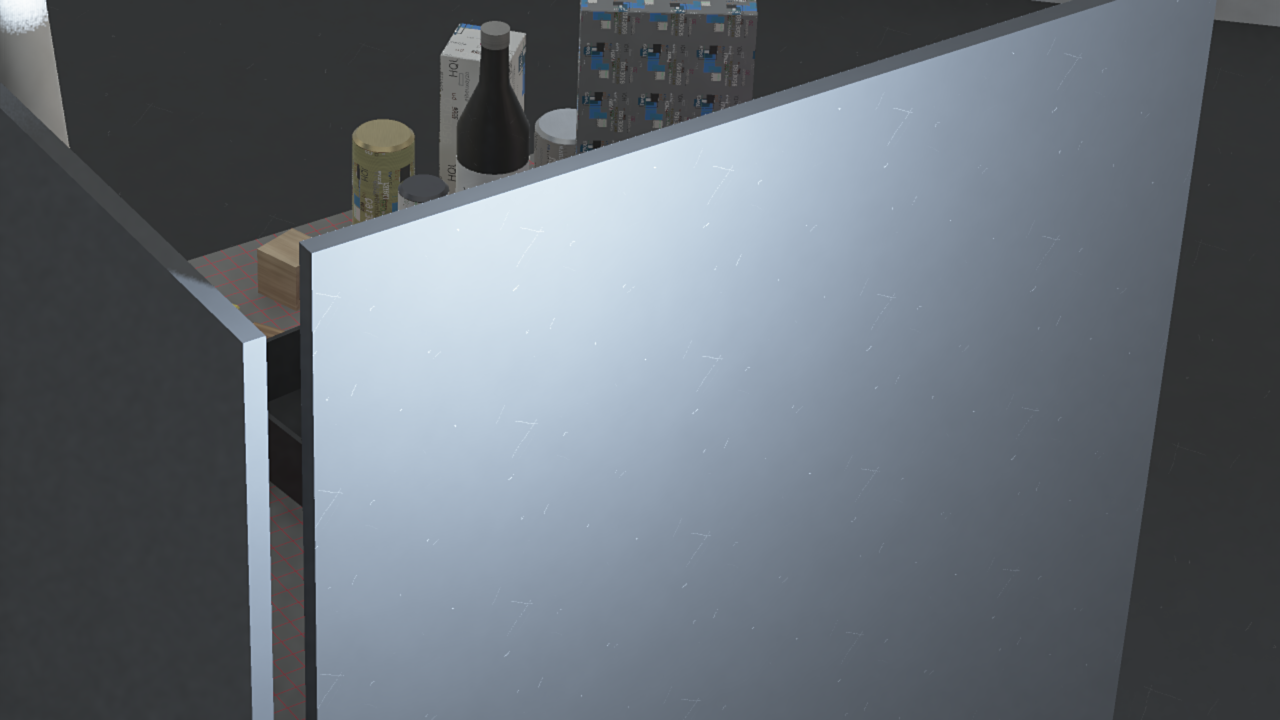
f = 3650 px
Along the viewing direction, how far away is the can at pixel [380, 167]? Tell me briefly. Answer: Around 12.7 ft.
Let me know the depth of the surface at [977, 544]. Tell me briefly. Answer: Roughly 11.5 ft.
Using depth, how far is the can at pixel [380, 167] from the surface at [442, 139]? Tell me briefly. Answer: Best guess: 0.3 ft.
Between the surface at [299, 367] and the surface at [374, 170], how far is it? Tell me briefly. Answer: 1.0 ft
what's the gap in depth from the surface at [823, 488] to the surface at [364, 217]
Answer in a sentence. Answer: It's 1.9 ft farther away.
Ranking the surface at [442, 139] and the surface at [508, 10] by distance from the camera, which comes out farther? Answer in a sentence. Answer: The surface at [508, 10] is more distant.
